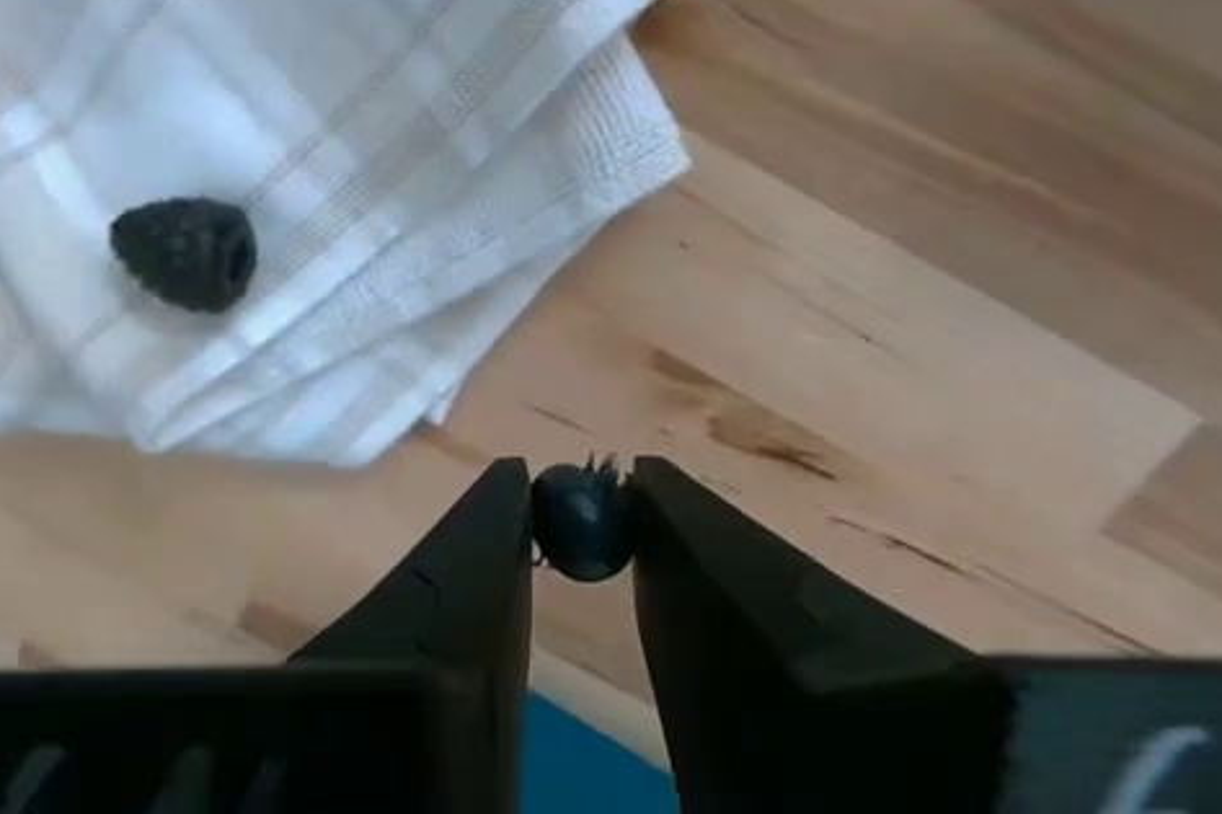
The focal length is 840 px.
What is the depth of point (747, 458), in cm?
19.4
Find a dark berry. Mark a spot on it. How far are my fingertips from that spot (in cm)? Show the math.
Where the fingertips would meet: at (590, 494), depth ≈ 10.9 cm
Dark berry: at (184, 251), depth ≈ 15.6 cm
Ahead = object depth - fingertip depth = 15.6 - 10.9 = 4.7 cm
Right of the fingertips ≈ -7.1 cm
Down from the fingertips ≈ -3.7 cm
Distance = √(ahead² + right² + down²) = √(4.7² + (-7.1)² + (-3.7)²) = 9.3 cm
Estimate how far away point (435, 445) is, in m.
0.21
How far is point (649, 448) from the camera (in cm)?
19.7
